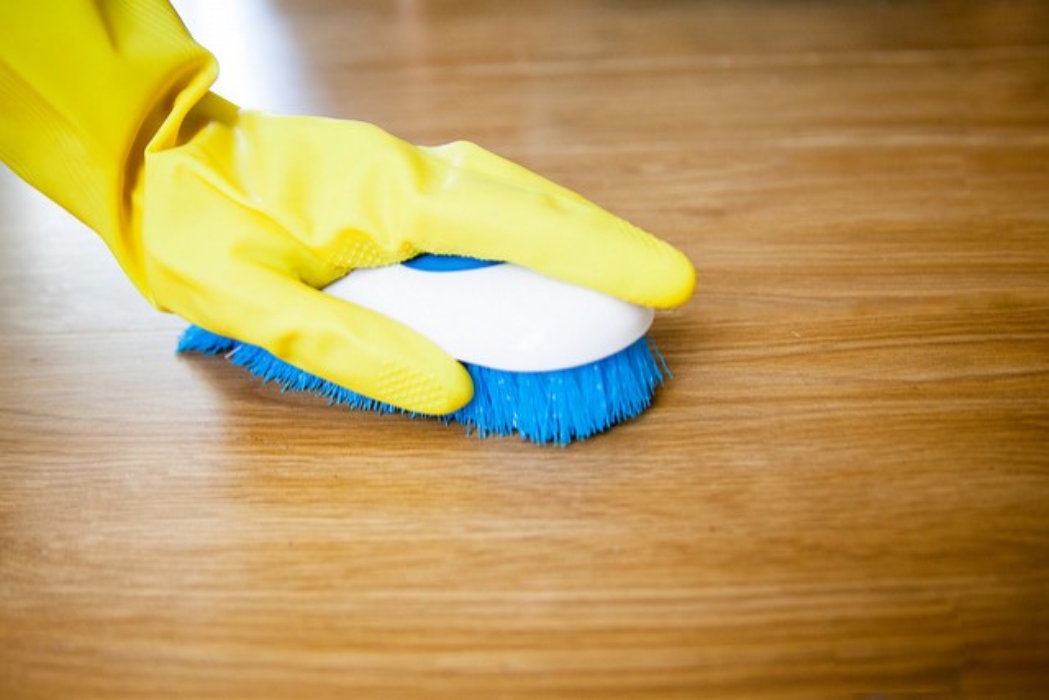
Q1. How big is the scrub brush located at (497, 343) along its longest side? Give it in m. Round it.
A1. 0.14 metres

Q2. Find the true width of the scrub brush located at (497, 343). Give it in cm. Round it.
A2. 5 centimetres

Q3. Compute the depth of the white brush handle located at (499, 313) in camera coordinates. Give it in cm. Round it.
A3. 53 centimetres

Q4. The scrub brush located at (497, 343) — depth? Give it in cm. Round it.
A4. 53 centimetres

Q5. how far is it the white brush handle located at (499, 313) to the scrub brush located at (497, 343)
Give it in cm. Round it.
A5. 1 centimetre

